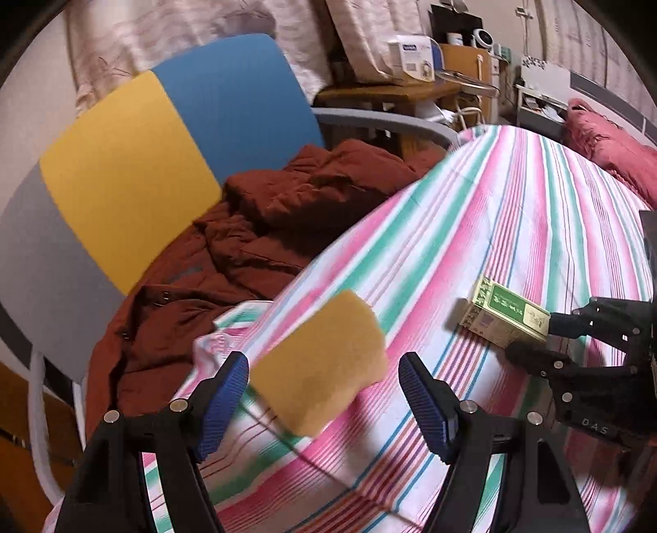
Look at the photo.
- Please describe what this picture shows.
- The picture shows a room in which black gripper jaws are positioned over a striped cloth holding a tan, sponge-like object, beside a chair with a brown garment on it.
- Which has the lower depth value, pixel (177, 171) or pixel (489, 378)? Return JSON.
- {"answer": "pixel (489, 378)"}
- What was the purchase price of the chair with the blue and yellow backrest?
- The photo cannot show its price.
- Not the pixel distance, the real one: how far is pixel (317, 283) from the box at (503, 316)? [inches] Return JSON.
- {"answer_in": 6.0}
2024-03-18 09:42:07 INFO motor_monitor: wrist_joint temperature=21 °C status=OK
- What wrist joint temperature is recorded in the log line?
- The recorded wrist joint temperature is 21 °C.
